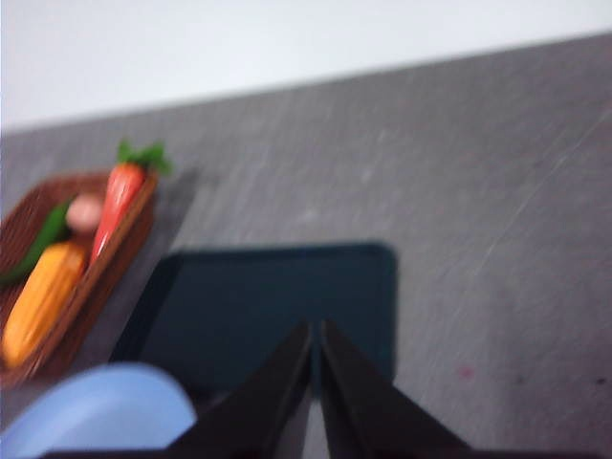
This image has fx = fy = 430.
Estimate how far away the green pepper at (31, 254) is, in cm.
50.9
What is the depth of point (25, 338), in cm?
41.2
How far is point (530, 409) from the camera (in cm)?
30.2
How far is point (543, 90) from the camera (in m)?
0.567
